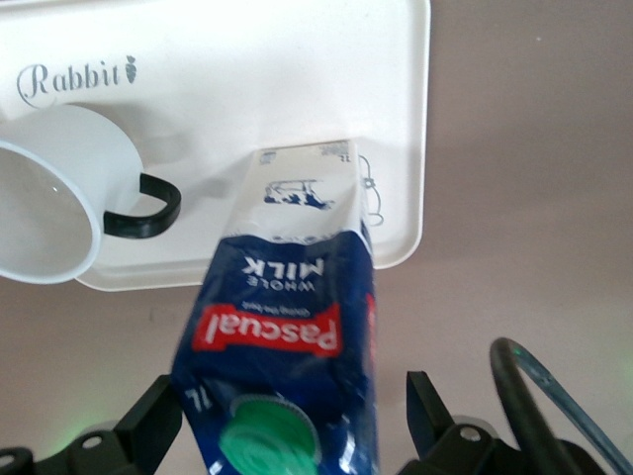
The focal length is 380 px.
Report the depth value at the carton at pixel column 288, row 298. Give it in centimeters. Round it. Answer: The depth is 15 cm.
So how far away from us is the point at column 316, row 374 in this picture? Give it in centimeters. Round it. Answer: 12 cm, roughly.
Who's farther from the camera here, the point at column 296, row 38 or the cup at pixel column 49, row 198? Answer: The cup at pixel column 49, row 198 lies farther out.
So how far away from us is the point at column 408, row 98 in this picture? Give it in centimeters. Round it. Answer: Around 26 cm.
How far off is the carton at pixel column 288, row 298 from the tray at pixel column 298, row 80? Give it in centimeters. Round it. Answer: approx 16 cm
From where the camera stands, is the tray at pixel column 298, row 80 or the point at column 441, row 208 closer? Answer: Should be the tray at pixel column 298, row 80.
